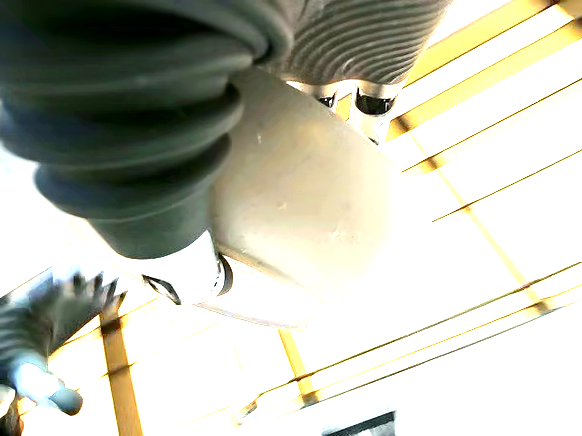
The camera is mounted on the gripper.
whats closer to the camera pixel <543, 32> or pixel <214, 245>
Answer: pixel <214, 245>
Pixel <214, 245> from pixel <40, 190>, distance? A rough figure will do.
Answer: 2 inches
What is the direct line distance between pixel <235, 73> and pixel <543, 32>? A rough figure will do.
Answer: 49 inches
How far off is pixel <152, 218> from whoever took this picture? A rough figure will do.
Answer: 3 inches
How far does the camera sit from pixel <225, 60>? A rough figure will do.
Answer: 2 inches
